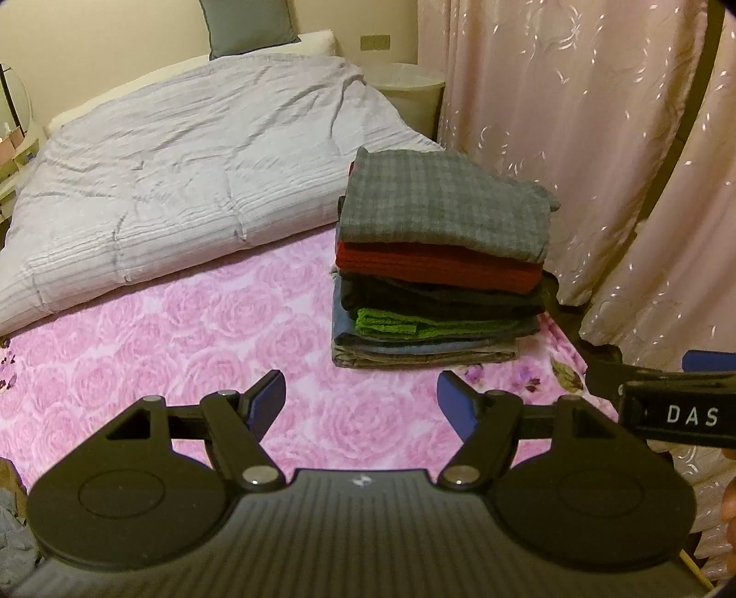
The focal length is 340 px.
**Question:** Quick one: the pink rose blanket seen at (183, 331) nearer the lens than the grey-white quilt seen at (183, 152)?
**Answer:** Yes

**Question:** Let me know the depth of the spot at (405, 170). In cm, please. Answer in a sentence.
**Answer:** In this image, the depth of the spot at (405, 170) is roughly 42.5 cm.

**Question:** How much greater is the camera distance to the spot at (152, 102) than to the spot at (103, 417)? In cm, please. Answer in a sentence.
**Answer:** The additional distance from the camera to the spot at (152, 102), beyond the spot at (103, 417), is 46.7 cm.

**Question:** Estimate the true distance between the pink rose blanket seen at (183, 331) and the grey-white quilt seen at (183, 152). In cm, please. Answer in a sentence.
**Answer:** distance from the pink rose blanket seen at (183, 331) to the grey-white quilt seen at (183, 152) is roughly 59.2 cm

